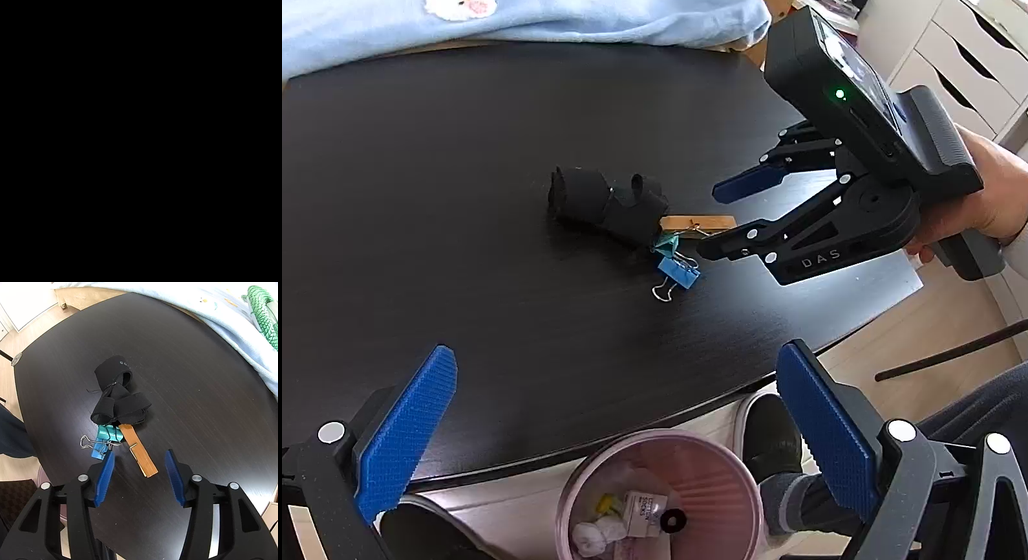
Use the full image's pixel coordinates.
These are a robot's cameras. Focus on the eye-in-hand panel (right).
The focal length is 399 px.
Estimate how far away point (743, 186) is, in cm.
27.1
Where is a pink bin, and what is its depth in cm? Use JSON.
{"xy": [657, 518], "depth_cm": 43.8}
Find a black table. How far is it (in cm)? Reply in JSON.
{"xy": [417, 187], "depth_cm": 25.7}
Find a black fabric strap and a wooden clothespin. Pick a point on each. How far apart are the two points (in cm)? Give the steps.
Black fabric strap: pixel (604, 203), depth ≈ 25.0 cm
Wooden clothespin: pixel (699, 224), depth ≈ 27.8 cm
Gap across the image ≈ 6.7 cm
Depth gap = 27.8 - 25.0 = 2.8 cm
Straight-line distance = √(gap across the image² + depth gap²) = √(6.7² + 2.8²) = 7.3 cm
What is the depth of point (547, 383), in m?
0.203
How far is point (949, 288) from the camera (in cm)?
94.2
